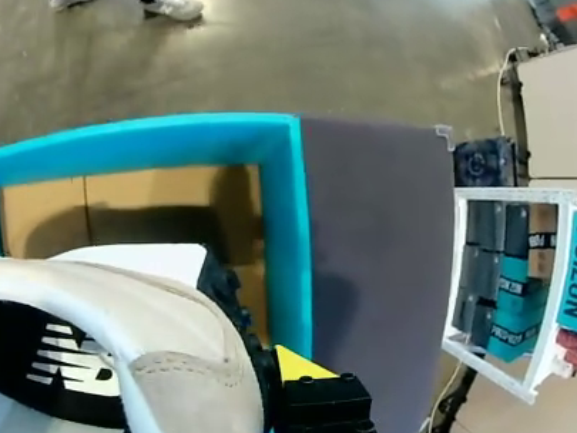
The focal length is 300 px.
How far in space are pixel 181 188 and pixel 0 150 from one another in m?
0.205

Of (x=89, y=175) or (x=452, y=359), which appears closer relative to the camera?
(x=89, y=175)

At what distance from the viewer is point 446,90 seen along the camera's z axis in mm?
1425

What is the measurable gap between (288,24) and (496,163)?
44.44 inches

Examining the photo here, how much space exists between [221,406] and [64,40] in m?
1.533

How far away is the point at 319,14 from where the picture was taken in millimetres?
1213

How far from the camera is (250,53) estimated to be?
44.65 inches

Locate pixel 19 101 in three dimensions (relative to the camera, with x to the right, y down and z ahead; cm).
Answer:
(-115.4, -54.7, 84.9)

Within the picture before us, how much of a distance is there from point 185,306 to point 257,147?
216 millimetres

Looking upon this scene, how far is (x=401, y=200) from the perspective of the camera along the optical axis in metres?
0.416

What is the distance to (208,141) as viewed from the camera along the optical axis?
0.245m

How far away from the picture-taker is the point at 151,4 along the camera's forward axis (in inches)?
36.67

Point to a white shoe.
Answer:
(47, 356)

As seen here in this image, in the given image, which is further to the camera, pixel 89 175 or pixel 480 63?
pixel 480 63

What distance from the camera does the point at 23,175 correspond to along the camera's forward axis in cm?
23.0

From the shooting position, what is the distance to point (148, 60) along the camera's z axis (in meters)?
1.021

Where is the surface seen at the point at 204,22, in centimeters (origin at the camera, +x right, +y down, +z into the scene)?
(-33.4, -85.8, 107.4)

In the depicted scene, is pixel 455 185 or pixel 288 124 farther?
pixel 455 185
